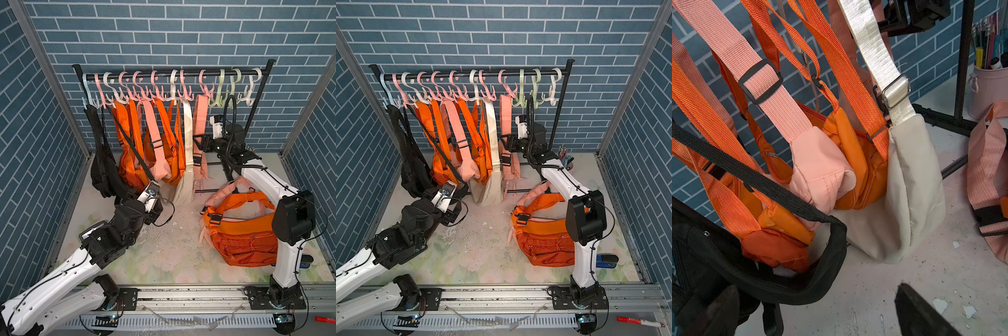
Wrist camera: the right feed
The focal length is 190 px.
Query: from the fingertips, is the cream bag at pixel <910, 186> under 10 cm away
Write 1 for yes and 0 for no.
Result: 0
